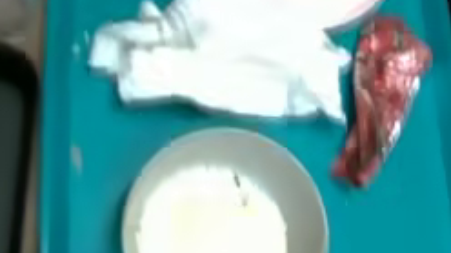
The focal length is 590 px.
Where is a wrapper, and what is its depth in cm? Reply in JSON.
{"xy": [379, 110], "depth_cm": 41.3}
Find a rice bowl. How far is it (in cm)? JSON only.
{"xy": [224, 235], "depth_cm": 37.0}
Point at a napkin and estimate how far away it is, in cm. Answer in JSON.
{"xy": [224, 71], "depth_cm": 38.8}
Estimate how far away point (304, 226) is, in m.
0.38
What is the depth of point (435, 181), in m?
0.45
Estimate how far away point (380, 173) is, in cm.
43.4
